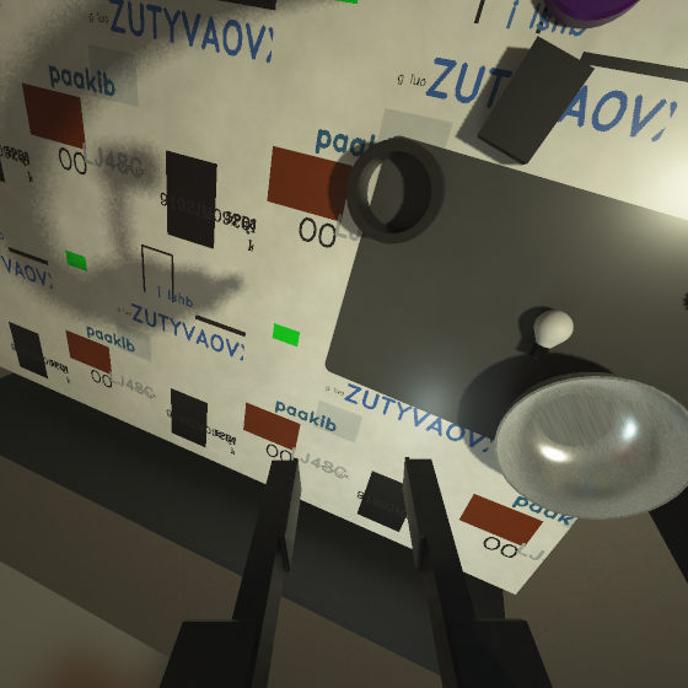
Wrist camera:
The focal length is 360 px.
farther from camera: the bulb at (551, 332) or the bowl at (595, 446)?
The bowl is deeper.
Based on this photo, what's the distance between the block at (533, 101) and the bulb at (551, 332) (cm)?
roughly 21.4 cm
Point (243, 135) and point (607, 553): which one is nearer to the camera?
I'd say point (243, 135).
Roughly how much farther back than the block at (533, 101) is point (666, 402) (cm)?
I'd say 4.9 cm.
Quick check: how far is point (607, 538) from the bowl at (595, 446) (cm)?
About 145.2 cm apart.
